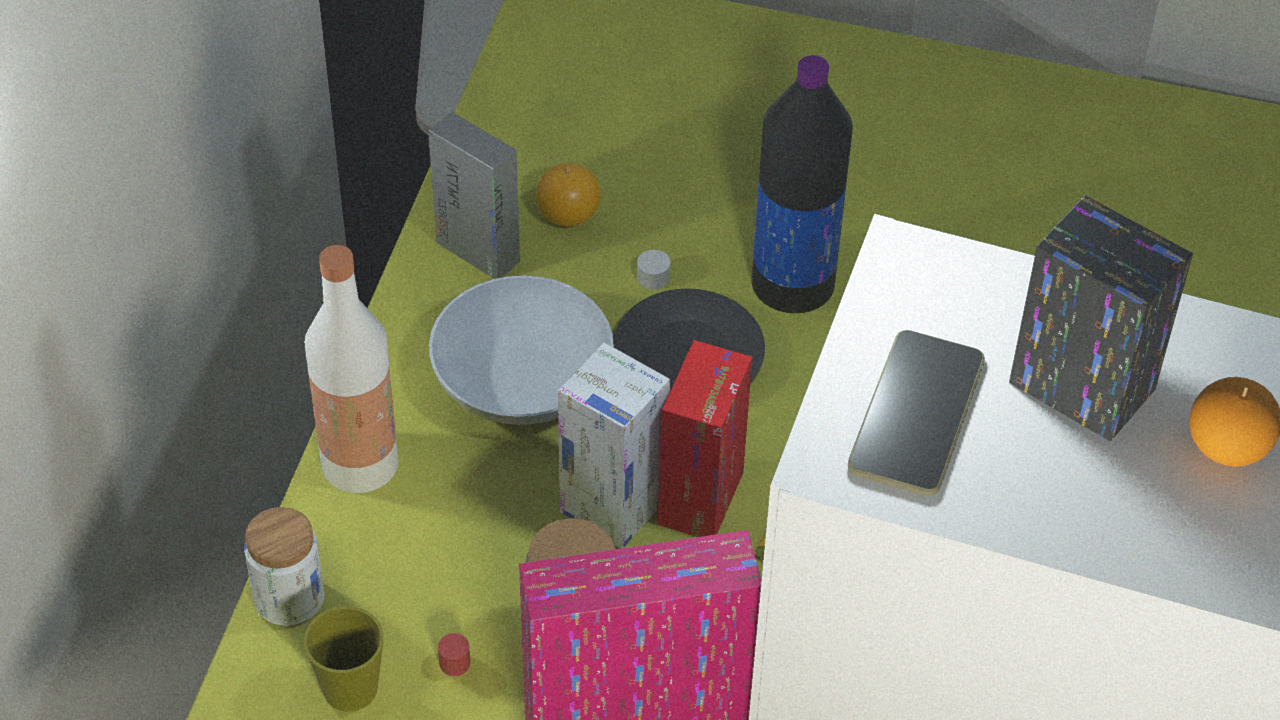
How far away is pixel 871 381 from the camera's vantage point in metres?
1.953

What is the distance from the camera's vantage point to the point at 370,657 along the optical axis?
2.278 meters

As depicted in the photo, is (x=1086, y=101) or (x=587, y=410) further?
(x=1086, y=101)

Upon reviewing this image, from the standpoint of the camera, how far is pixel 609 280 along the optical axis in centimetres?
261.4

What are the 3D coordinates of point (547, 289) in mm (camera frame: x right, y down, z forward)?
(-95, -72, 2547)

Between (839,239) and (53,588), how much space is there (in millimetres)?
900

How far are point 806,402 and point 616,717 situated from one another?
0.374 m

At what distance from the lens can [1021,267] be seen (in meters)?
2.032

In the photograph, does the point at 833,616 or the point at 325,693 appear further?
the point at 325,693

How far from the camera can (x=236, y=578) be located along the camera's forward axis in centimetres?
324.8

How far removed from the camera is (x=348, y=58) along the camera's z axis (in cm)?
412.4

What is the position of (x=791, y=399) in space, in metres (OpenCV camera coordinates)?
(0.153, 0.040, 2.515)

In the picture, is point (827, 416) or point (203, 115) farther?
point (203, 115)

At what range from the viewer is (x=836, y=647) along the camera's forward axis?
6.600ft

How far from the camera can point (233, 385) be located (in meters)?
3.068

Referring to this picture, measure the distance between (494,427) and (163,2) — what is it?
566mm

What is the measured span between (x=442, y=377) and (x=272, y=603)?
1.023ft
